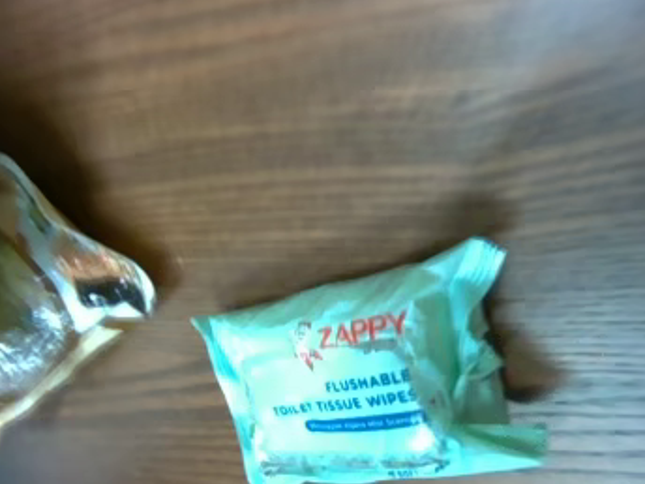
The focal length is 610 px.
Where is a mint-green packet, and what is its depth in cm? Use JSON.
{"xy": [357, 364], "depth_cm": 18.0}
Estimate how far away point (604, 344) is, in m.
0.181
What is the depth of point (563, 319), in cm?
18.3
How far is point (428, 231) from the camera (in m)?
0.189
